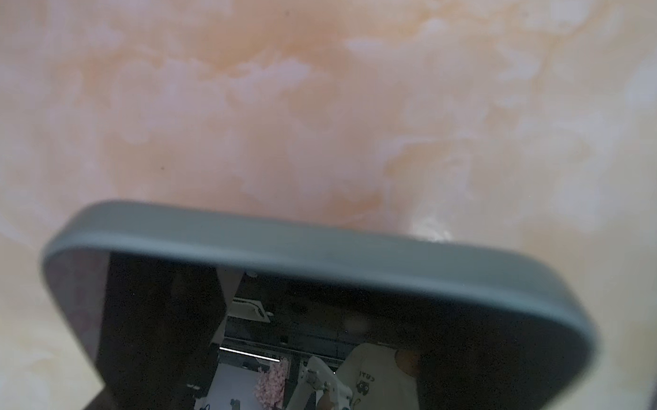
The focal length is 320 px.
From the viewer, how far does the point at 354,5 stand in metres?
0.054

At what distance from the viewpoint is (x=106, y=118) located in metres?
0.059

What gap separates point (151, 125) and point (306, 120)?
32mm

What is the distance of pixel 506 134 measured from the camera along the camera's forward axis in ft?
0.219

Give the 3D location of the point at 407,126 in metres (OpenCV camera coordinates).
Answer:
(0.015, -0.015, 0.064)

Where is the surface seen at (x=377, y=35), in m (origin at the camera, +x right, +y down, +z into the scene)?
(0.008, -0.029, 0.057)

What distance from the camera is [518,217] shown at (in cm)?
7.5

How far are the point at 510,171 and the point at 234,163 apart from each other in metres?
0.056

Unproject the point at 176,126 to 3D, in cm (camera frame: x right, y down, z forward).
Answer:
(-3.2, -1.5, 6.0)

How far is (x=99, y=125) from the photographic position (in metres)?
0.059

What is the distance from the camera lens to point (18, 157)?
0.198 ft

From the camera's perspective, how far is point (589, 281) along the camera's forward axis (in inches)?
3.29

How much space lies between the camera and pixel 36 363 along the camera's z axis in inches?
3.44

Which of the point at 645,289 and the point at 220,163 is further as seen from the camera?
the point at 645,289

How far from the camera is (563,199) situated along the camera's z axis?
74 millimetres

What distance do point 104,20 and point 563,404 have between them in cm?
14.2

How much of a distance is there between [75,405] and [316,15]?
128 mm

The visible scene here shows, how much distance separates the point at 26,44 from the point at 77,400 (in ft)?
0.329

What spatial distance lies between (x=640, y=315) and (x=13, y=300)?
159 millimetres

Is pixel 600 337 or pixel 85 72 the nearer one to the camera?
pixel 85 72
